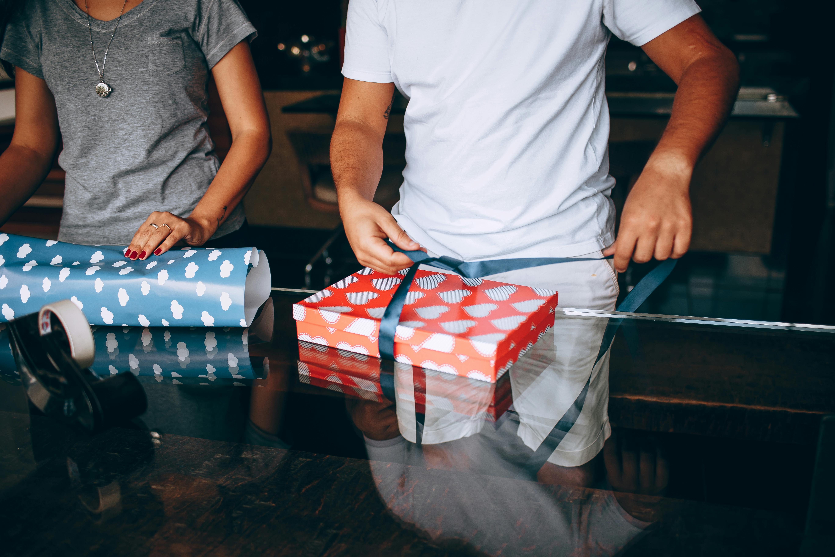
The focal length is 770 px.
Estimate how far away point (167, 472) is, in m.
0.91
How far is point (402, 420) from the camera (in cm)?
96.2
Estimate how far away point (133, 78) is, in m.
1.54
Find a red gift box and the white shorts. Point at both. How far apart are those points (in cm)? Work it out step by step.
Red gift box: pixel (431, 320), depth: about 107.3 cm
White shorts: pixel (565, 359), depth: about 108.5 cm
Difference across the image: about 19.8 cm
Depth difference = 108.5 - 107.3 = 1.2 cm
Straight-line distance = sqrt(difference across the image^2 + depth difference^2) = sqrt(19.8^2 + 1.2^2) = 19.8 cm
